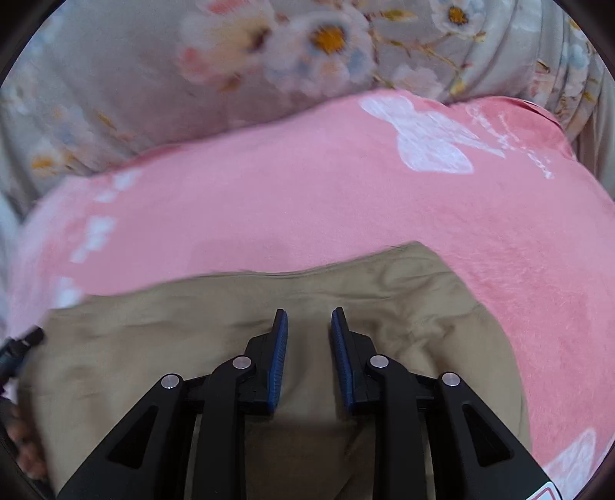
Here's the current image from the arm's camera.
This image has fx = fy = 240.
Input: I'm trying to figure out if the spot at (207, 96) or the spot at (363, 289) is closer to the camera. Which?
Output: The spot at (363, 289)
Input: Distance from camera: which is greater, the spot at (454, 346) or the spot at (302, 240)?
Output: The spot at (302, 240)
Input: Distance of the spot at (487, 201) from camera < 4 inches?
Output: No
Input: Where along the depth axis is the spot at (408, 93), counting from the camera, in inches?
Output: 15.2 inches
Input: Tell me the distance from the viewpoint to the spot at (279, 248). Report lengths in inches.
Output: 8.1 inches
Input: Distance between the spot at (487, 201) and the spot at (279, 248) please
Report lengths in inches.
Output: 9.0 inches
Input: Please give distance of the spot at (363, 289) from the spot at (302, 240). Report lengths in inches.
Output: 4.1 inches
